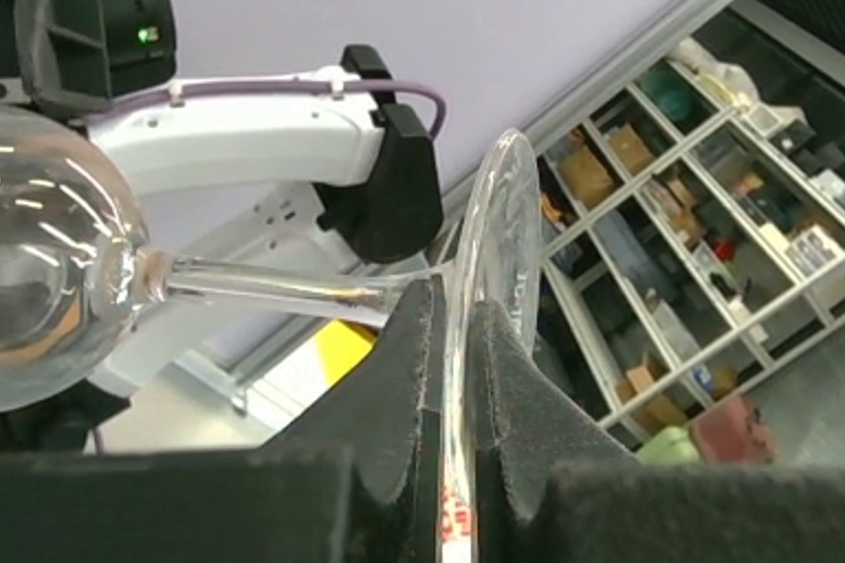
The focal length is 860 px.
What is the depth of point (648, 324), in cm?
476.1
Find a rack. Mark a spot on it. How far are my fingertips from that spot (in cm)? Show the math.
Where the fingertips would meet: pixel (458, 304), depth ≈ 14.9 cm
Rack: pixel (700, 265), depth ≈ 486.4 cm
Forward = object depth - fingertip depth = 486.4 - 14.9 = 471.5 cm
Right of the fingertips ≈ 134.9 cm
Down from the fingertips ≈ 36.6 cm
Total distance = √(forward² + right² + down²) = √(471.5² + 134.9² + 36.6²) = 491.8 cm
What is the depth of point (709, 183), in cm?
506.0
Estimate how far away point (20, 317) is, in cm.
16.1
